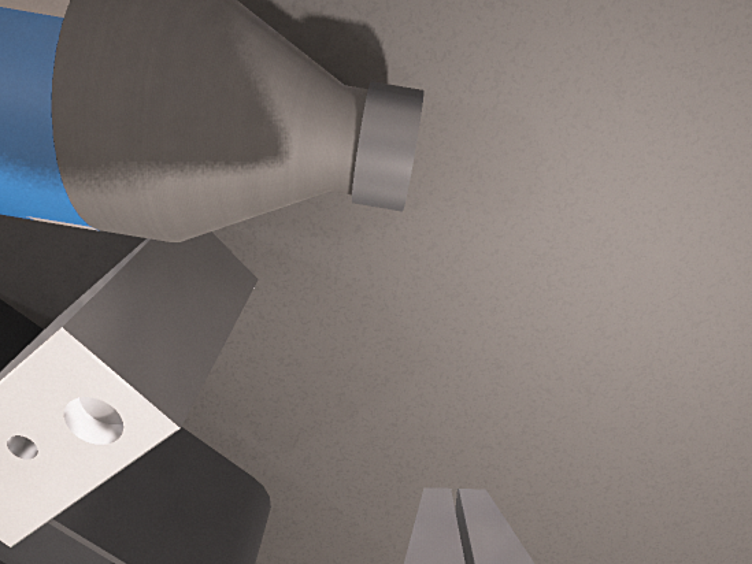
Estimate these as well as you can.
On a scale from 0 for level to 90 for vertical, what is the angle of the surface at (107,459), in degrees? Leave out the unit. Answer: 0
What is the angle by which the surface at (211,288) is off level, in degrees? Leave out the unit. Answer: 90
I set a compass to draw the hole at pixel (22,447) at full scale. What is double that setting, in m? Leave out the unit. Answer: 0.007
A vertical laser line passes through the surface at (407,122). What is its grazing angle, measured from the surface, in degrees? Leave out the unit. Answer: 50
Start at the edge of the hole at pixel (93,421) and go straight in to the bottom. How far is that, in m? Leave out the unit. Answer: 0.007
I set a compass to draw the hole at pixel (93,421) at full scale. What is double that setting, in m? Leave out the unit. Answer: 0.014
